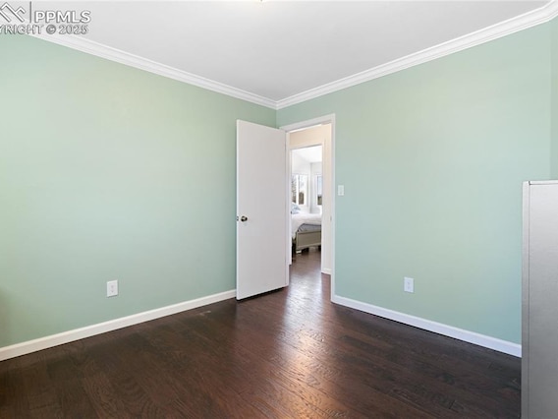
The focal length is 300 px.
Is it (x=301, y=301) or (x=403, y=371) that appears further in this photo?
(x=301, y=301)

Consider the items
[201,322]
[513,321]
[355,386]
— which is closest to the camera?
[355,386]

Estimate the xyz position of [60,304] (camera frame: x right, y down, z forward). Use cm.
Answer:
(-167, 72, 230)

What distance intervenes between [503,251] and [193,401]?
2285 millimetres

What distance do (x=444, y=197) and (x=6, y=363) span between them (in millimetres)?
3418

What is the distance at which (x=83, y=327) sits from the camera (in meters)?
2.41

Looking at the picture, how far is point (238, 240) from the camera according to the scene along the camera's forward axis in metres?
3.30

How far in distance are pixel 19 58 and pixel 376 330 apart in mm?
3389

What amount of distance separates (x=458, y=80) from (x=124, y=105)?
2.76m

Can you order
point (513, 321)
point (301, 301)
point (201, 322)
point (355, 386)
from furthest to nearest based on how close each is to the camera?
point (301, 301), point (201, 322), point (513, 321), point (355, 386)

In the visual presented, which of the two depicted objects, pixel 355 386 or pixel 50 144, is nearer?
pixel 355 386

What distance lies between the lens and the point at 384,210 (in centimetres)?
281

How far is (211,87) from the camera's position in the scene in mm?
3181

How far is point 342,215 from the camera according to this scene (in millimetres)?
3138

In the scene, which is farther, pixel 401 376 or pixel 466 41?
pixel 466 41

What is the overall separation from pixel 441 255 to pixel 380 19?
1852mm

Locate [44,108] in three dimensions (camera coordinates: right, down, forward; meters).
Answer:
(-1.71, -0.73, 2.20)

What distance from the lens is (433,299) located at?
2516 mm

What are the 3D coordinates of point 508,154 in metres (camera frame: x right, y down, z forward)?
(1.64, -0.39, 2.12)

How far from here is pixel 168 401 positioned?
1665 mm

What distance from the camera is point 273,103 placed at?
383cm

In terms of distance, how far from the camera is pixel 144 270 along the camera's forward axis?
2.76 m

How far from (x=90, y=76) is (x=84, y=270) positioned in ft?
5.10
